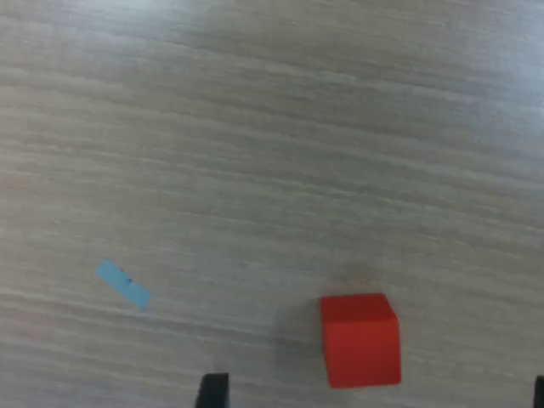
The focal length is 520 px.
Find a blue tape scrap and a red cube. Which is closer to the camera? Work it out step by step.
Blue tape scrap: pixel (108, 271), depth ≈ 20.3 cm
Red cube: pixel (361, 335), depth ≈ 18.1 cm
Depths: 18.1 < 20.3
Closer to the camera: red cube
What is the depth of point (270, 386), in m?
0.213
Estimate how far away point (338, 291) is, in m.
0.204
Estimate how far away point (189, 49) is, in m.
0.186
